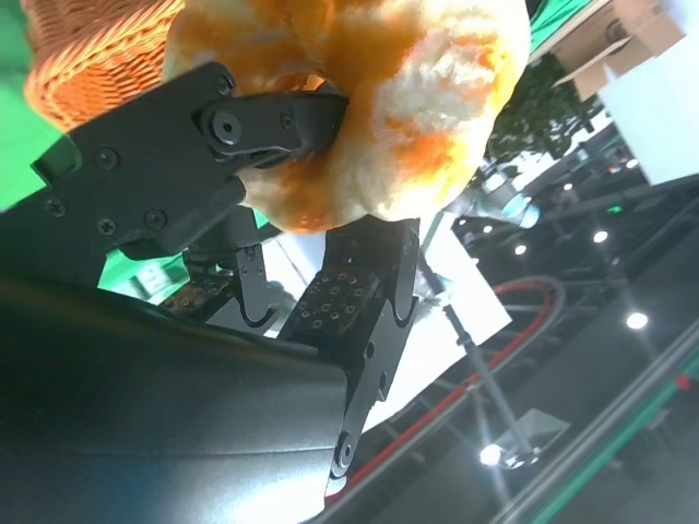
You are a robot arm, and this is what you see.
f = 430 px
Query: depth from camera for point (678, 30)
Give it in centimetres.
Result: 190.7 cm
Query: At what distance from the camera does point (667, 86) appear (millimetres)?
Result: 2145 mm
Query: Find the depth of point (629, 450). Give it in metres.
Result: 2.643 m
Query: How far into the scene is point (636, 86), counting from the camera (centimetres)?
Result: 226.4 cm
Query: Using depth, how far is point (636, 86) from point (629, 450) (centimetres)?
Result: 217.8 cm
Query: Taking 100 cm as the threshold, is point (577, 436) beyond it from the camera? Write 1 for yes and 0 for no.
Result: 1
